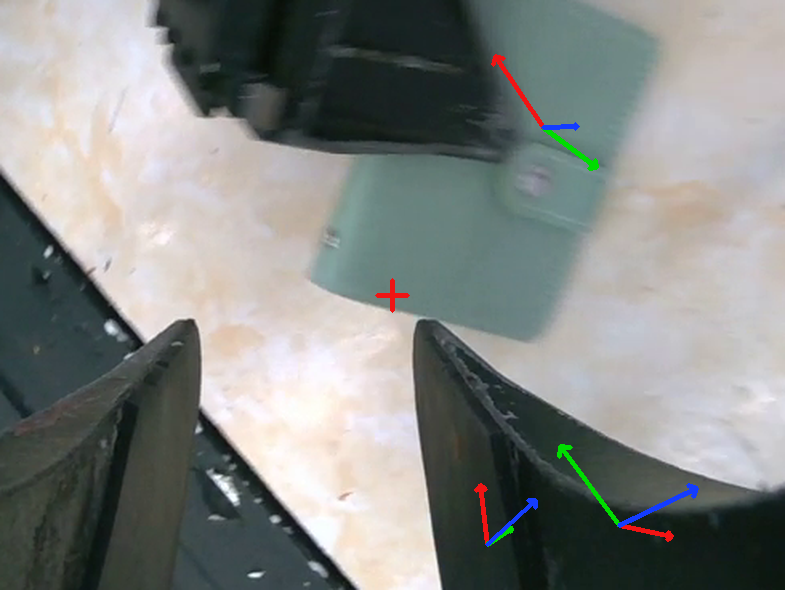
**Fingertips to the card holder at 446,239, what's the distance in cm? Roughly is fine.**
Distance is 8 cm.

